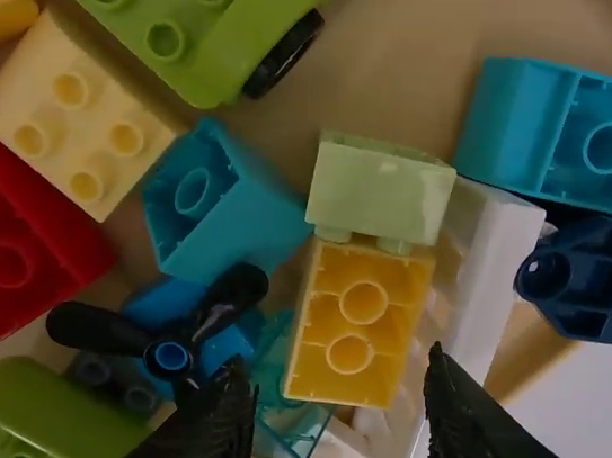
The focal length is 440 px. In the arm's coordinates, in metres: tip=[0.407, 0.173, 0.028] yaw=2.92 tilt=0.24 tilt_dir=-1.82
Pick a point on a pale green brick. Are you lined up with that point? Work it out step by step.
Pale green brick: at (381, 189)
Going straight down, the gripper lands at: (330, 340)
Gap right in the picture ~ 0.012 m
Gap up in the picture ~ 0.040 m
Picture right, in the arm's axes = (cos(yaw), sin(yaw)) = (cos(2.92), sin(2.92)) = (-0.976, 0.220)
Picture up, in the arm's axes = (-sin(yaw), cos(yaw)) = (-0.220, -0.976)
Move = gap right * picture right + gap up * picture up = 0.012 * (-0.976, 0.220) + 0.040 * (-0.220, -0.976) = (-0.021, -0.036) m
Target = tip + move = (0.407, 0.173) + (-0.021, -0.036) = (0.386, 0.137) m
Length of the move = sqrt((-0.021)**2 + (-0.036)**2) = 0.042 m
Lined up (within 0.02 m)? 0.042 >= 0.02, so no
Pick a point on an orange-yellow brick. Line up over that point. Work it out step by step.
Orange-yellow brick: at (349, 359)
Going straight down, the gripper lands at: (330, 340)
Gap right in the picture ~ 0.006 m
Gap up in the picture ~ -0.007 m
Picture right, in the arm's axes = (cos(yaw), sin(yaw)) = (cos(2.92), sin(2.92)) = (-0.976, 0.220)
Picture up, in the arm's axes = (-sin(yaw), cos(yaw)) = (-0.220, -0.976)
Move = gap right * picture right + gap up * picture up = 0.006 * (-0.976, 0.220) + (-0.007) * (-0.220, -0.976) = (-0.004, 0.008) m
Target = tip + move = (0.407, 0.173) + (-0.004, 0.008) = (0.403, 0.181) m
Length of the move = sqrt((-0.004)**2 + 0.008**2) = 0.009 m
Lined up before moving (within 0.02 m)? 0.009 < 0.02, so yes
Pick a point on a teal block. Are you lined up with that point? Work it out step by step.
Teal block: at (218, 200)
Going straight down, the gripper lands at: (330, 340)
Gap right in the picture ~ -0.027 m
Gap up in the picture ~ 0.036 m
Picture right, in the arm's axes = (cos(yaw), sin(yaw)) = (cos(2.92), sin(2.92)) = (-0.976, 0.220)
Picture up, in the arm's axes = (-sin(yaw), cos(yaw)) = (-0.220, -0.976)
Move = gap right * picture right + gap up * picture up = -0.027 * (-0.976, 0.220) + 0.036 * (-0.220, -0.976) = (0.018, -0.041) m
Target = tip + move = (0.407, 0.173) + (0.018, -0.041) = (0.425, 0.132) m
Length of the move = sqrt(0.018**2 + (-0.041)**2) = 0.045 m
Lined up (within 0.02 m)? 0.045 >= 0.02, so no
